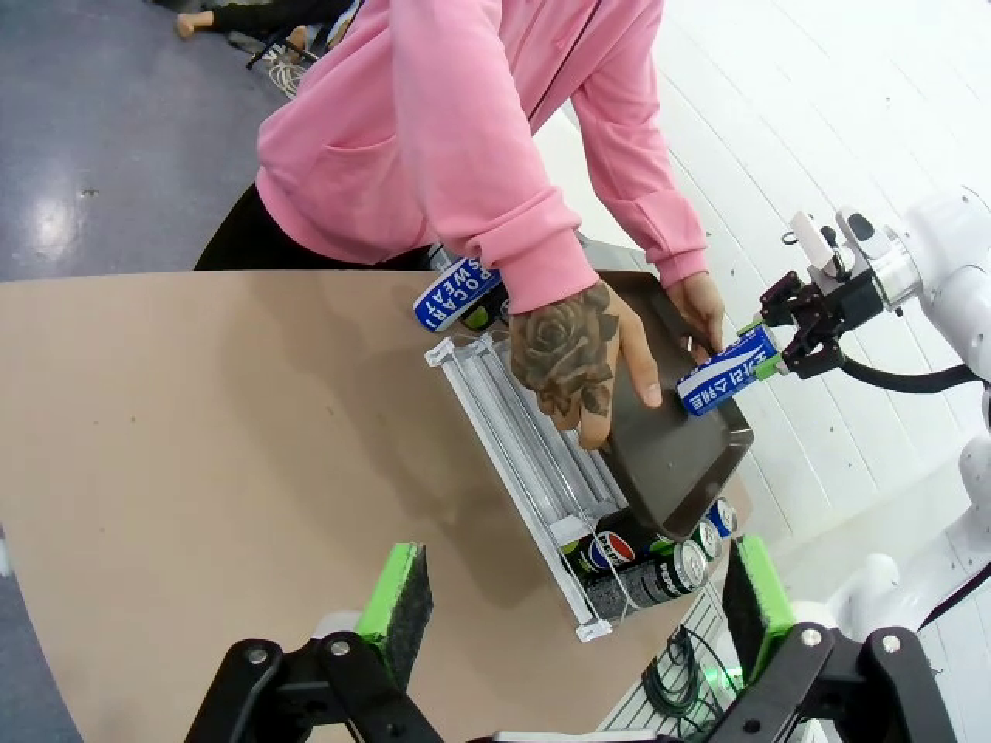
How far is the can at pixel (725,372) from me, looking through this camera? 61.5 centimetres, roughly.
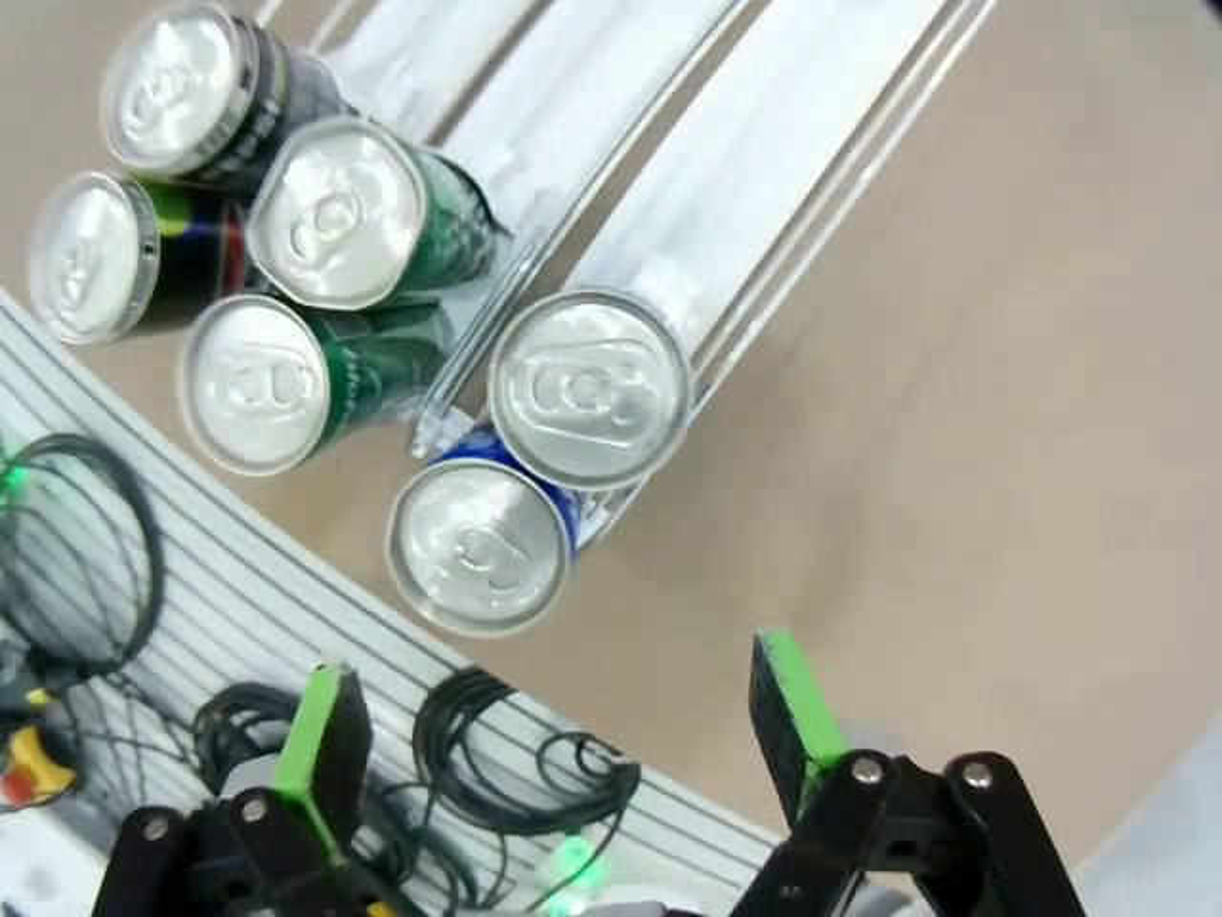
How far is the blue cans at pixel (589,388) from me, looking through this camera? 16.5 centimetres, roughly.
